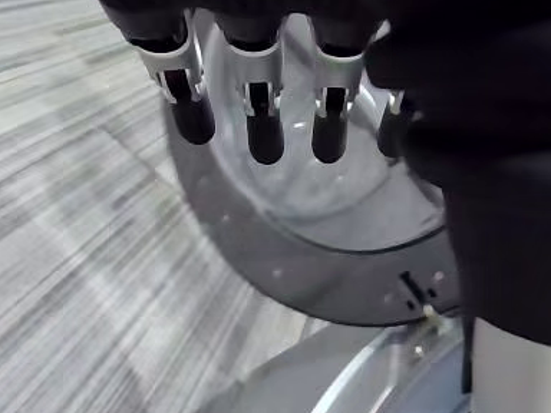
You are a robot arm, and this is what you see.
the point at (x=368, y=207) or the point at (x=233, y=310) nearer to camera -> The point at (x=368, y=207)
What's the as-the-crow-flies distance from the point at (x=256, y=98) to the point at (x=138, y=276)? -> 20.2 inches
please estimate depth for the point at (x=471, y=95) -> 2.0 inches
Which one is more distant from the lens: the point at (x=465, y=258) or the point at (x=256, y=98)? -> The point at (x=256, y=98)
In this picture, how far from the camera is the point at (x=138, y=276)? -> 24.8 inches
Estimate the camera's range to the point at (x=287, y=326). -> 29.0 inches
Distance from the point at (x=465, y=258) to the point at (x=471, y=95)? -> 1.1 inches
